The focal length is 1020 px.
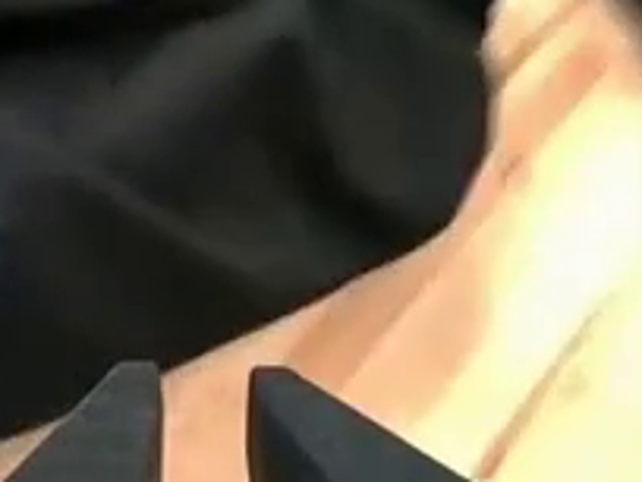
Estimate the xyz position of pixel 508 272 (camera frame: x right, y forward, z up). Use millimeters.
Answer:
(96, 577, -17)

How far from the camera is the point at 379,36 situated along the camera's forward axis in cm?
49.5

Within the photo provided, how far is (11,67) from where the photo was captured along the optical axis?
0.327 metres

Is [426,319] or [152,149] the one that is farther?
[426,319]

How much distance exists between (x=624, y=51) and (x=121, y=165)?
483 millimetres

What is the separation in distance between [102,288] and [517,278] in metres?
0.311

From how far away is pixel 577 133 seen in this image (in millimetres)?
661

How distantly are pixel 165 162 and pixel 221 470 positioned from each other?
0.456ft

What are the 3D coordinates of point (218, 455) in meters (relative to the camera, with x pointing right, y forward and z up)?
(-0.043, 0.423, -0.088)

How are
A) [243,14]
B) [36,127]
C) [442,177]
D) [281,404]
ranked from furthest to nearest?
[442,177] > [243,14] > [36,127] > [281,404]

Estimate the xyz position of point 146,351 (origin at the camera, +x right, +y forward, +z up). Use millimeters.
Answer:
(-62, 359, -39)

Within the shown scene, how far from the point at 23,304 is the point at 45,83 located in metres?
0.082

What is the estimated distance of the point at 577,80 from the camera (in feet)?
2.235

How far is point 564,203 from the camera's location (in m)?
0.629

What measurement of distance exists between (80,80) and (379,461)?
286 millimetres

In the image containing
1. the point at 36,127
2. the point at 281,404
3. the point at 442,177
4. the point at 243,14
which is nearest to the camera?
the point at 281,404

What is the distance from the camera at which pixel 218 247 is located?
0.376 m

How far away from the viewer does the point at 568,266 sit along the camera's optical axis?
610mm

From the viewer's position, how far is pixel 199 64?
375 millimetres

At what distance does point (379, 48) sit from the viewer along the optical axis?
0.491m

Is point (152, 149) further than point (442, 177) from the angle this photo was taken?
No

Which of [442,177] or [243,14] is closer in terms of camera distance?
[243,14]

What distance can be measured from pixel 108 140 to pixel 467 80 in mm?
239
